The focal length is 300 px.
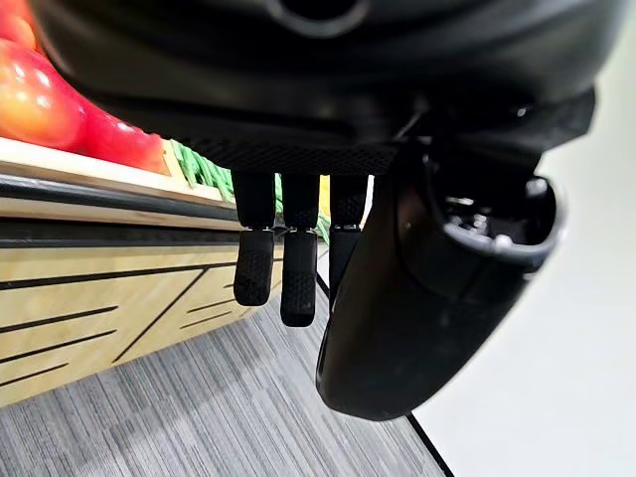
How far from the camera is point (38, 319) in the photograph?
365 mm

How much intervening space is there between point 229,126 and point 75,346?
2.022ft

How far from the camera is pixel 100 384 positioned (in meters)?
0.711

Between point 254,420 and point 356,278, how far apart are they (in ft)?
3.572

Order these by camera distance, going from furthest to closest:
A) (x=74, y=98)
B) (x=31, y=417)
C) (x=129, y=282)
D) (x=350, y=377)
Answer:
(x=31, y=417), (x=129, y=282), (x=74, y=98), (x=350, y=377)

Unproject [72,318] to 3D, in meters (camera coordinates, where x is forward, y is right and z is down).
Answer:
(0.411, -0.361, 0.093)

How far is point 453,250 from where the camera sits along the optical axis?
51 mm

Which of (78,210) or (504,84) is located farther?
(78,210)

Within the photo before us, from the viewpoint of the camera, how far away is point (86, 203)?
22.4 cm

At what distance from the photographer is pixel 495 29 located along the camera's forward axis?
0.038 meters

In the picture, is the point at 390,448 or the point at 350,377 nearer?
the point at 350,377

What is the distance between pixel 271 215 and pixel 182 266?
1.307 feet

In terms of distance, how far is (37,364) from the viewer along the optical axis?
0.457 m

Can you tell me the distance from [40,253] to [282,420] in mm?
987

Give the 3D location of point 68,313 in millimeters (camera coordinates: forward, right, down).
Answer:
(396, -353, 83)

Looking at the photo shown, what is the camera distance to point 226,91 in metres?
0.048

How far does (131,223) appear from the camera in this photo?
0.961 ft

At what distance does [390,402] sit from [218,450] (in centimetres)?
96.3

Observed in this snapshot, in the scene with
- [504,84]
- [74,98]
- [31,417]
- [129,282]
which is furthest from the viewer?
[31,417]

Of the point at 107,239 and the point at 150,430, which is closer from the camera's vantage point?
the point at 107,239

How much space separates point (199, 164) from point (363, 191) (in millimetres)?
281

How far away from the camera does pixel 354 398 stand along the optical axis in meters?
0.081

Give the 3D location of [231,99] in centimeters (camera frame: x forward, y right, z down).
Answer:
(4.9, -1.7, -2.5)
